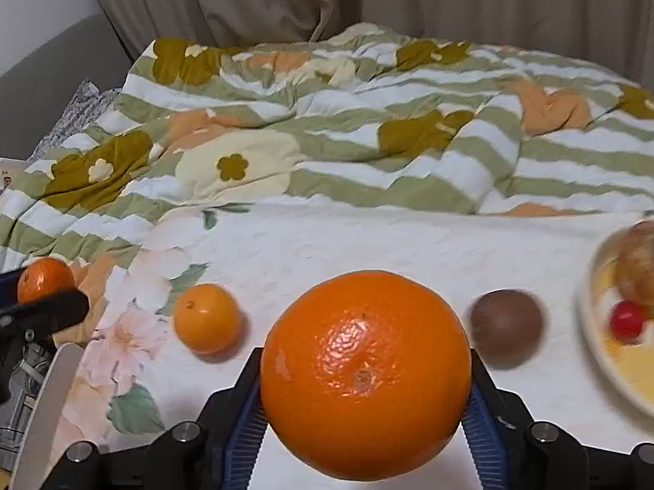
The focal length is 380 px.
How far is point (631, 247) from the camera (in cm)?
25.2
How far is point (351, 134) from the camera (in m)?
0.75
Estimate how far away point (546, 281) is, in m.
0.31
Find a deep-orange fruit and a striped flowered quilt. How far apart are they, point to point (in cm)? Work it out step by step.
Deep-orange fruit: at (366, 363), depth ≈ 8.4 cm
Striped flowered quilt: at (373, 117), depth ≈ 78.0 cm
Offset across the image ≈ 33.6 cm
Depth offset = 78.0 − 8.4 = 69.6 cm
Total distance = √(offset across the image² + depth offset²) = √(33.6² + 69.6²) = 77.3 cm
